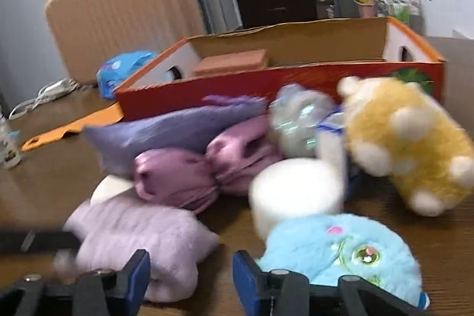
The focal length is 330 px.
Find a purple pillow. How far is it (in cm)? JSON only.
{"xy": [169, 128], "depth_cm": 23.1}
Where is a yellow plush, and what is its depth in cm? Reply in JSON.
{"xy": [409, 141], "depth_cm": 14.7}
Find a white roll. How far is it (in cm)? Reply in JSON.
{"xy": [296, 189], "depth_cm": 18.7}
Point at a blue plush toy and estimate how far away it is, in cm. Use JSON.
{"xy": [344, 259], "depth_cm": 13.3}
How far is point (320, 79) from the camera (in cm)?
24.4
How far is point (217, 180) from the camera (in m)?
0.226
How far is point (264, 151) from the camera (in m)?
0.229
